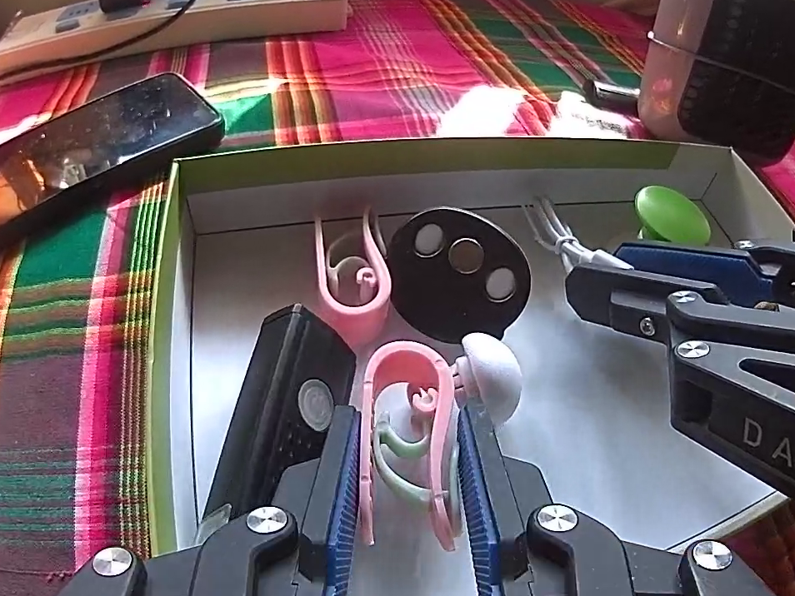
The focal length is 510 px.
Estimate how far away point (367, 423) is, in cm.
11.6
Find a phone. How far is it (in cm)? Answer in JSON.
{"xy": [108, 143], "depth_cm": 19.3}
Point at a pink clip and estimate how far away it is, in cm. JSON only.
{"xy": [358, 323], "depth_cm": 14.4}
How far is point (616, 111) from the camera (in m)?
0.277
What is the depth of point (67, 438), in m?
0.124
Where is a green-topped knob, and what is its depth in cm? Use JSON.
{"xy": [668, 218], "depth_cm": 16.6}
